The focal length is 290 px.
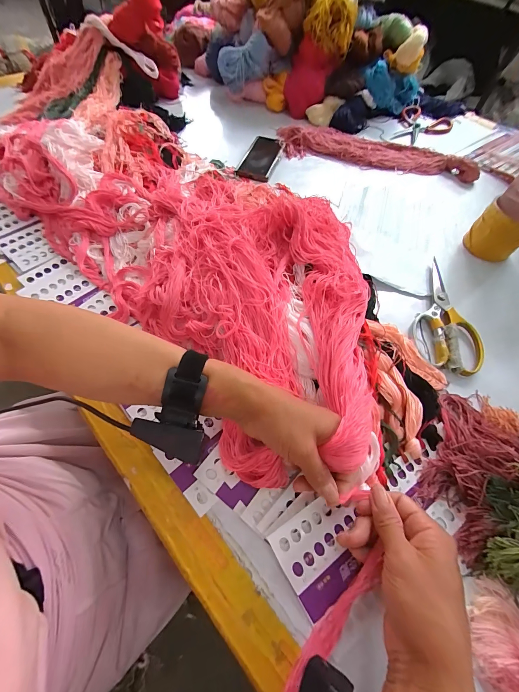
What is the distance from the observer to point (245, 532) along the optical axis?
0.291 meters

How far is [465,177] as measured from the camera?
653mm

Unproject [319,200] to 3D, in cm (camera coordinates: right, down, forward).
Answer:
(9.5, -22.9, 45.6)

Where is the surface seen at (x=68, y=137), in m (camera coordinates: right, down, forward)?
(-0.332, -0.363, 0.505)

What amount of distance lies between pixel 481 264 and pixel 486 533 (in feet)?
1.484

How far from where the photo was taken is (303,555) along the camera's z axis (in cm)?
27.7

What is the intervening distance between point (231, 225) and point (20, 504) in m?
0.391

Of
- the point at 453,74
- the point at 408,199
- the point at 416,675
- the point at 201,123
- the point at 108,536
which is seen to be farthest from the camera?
the point at 453,74

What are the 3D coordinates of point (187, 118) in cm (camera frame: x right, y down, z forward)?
(-18.4, -58.6, 74.7)

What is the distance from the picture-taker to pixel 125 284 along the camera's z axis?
0.412 m

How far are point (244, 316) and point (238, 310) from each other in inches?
0.44

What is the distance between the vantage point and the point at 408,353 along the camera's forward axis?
1.331ft

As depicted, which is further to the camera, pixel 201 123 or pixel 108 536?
pixel 201 123

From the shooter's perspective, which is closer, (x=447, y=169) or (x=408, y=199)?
(x=408, y=199)

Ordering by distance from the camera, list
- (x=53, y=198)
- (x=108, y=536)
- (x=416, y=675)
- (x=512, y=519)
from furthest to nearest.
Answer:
(x=53, y=198)
(x=108, y=536)
(x=512, y=519)
(x=416, y=675)

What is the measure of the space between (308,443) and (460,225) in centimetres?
56.8

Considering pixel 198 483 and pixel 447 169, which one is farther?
pixel 447 169

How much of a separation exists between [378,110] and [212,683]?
5.010 feet

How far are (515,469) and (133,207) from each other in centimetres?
60.0

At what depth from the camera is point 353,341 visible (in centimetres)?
33.7

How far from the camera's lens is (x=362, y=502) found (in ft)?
0.904

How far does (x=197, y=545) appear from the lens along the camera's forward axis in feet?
0.923

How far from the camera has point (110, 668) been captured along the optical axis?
0.308 m
